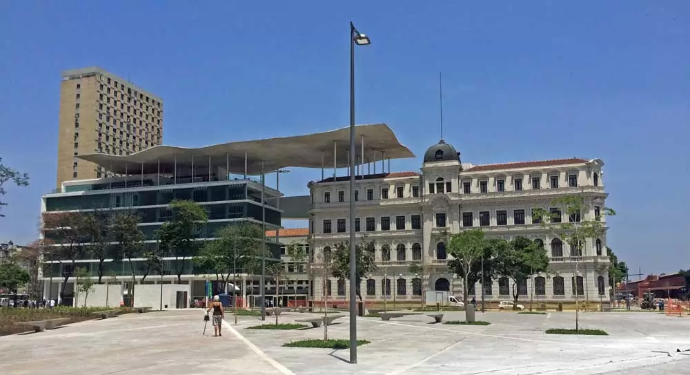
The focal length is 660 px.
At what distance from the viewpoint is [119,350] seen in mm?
21859

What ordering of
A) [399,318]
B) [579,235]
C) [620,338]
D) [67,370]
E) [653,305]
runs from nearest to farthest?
[67,370] → [620,338] → [579,235] → [399,318] → [653,305]

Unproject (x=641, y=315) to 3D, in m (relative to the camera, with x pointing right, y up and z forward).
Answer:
(24.09, -10.38, 53.91)

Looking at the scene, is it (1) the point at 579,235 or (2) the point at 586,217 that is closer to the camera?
(1) the point at 579,235

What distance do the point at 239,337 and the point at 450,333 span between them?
929 centimetres

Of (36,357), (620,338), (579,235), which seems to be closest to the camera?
(36,357)

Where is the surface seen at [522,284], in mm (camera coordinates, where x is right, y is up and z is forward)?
(20947, -11389, 78188)

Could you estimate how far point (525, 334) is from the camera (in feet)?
95.0

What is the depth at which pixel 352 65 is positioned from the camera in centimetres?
1861

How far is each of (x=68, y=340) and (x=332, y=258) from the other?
53.1m

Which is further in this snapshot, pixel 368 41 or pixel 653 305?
pixel 653 305

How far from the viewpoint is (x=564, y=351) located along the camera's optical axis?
20844 millimetres

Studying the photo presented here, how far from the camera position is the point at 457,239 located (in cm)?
7038

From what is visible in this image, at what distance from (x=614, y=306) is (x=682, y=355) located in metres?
63.7

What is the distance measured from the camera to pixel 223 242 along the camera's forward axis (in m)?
74.1

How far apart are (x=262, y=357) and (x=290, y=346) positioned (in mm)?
3345

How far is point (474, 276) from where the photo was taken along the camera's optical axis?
74938 millimetres

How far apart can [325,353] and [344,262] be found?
52.2 meters

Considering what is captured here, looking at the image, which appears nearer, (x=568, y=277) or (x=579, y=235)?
(x=579, y=235)

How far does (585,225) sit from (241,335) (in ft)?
59.8

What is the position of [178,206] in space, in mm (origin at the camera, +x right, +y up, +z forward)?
(-20054, -2242, 79812)

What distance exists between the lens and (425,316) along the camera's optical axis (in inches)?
1886

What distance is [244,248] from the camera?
73312 millimetres
